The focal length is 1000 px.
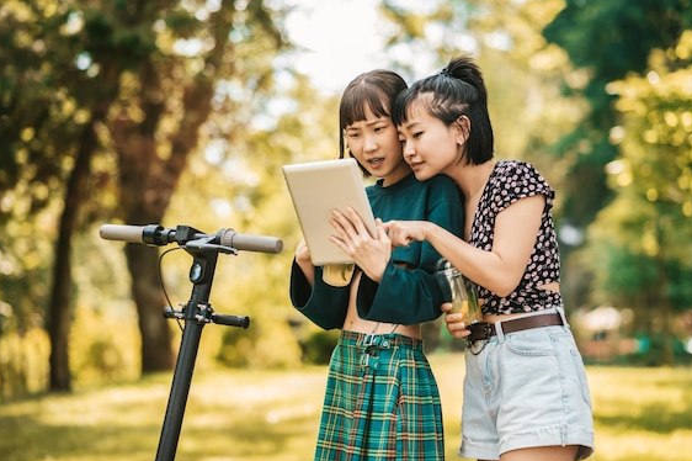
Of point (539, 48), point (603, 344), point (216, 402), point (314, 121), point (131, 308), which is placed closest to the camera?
point (216, 402)

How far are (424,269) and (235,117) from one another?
11.8 meters

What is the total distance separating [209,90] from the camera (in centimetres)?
1257

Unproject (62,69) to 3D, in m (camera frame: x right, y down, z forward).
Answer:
(-2.74, -1.55, 9.68)

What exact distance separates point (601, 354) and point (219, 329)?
52.2ft

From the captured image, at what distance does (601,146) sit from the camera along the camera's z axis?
22.0 metres

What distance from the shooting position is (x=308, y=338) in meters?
20.4

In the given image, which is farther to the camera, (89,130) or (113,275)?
(113,275)

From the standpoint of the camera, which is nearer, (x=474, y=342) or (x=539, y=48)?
(x=474, y=342)

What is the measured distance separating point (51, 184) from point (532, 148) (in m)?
19.9

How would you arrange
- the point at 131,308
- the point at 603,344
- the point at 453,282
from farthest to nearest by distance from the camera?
1. the point at 131,308
2. the point at 603,344
3. the point at 453,282

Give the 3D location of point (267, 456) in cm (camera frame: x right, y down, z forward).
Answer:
(-57, 165, 733)

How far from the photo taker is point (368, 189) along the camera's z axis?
296cm

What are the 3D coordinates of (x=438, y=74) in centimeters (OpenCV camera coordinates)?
(26, -43, 276)

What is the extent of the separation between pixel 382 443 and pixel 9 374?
13.1 meters

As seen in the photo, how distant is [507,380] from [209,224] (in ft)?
53.8

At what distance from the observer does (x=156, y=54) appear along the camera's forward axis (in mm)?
9128

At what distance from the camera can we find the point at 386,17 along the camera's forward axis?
569 inches

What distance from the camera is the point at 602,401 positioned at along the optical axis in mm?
10233

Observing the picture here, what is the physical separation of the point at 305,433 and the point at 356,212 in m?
6.33

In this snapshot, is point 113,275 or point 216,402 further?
point 113,275

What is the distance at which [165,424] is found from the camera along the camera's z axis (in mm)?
2415

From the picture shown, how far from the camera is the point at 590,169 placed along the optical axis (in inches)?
1061
